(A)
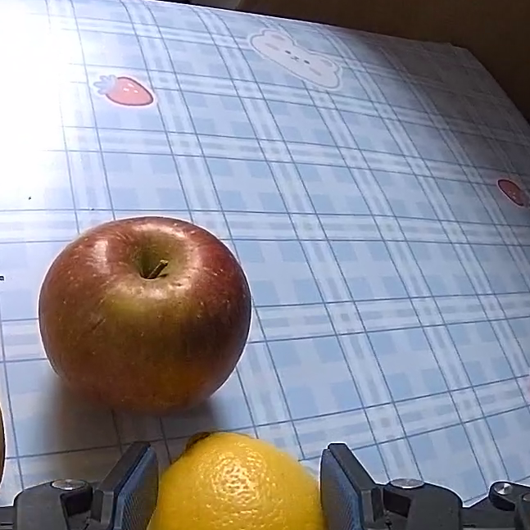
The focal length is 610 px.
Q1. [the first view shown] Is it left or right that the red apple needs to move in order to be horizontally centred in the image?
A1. Right.

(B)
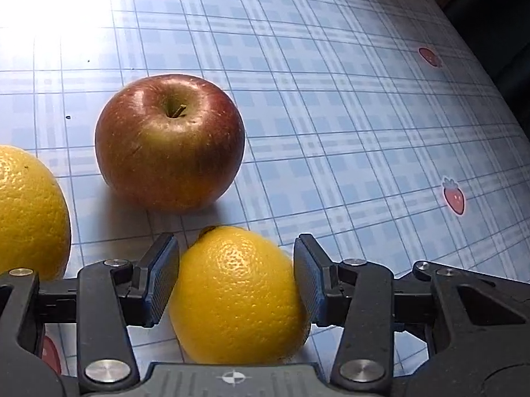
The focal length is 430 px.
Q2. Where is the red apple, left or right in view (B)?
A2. Left.

